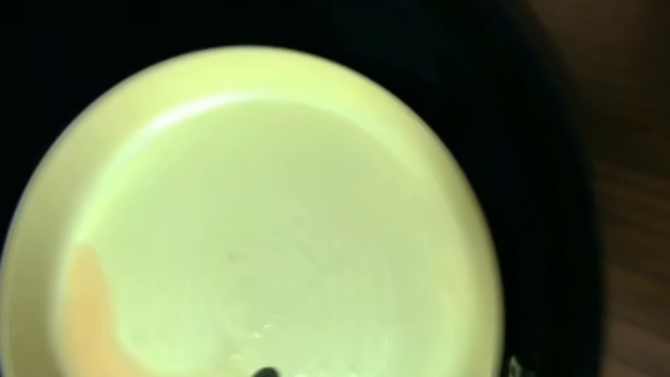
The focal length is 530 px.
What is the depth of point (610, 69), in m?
0.195
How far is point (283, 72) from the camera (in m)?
0.204
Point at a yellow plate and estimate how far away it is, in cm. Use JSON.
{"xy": [249, 232], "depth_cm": 20.4}
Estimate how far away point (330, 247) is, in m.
0.198
